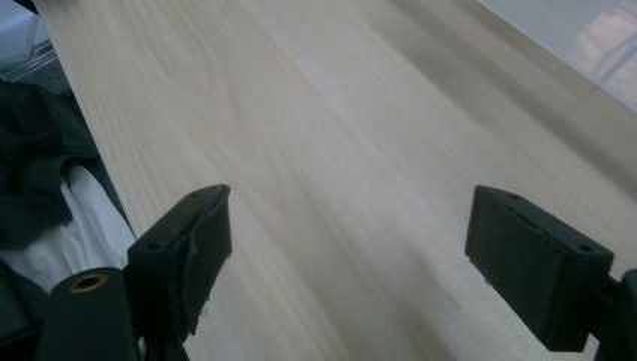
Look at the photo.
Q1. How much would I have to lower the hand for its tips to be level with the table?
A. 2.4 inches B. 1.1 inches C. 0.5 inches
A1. B

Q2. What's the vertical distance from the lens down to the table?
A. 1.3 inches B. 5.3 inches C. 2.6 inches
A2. B

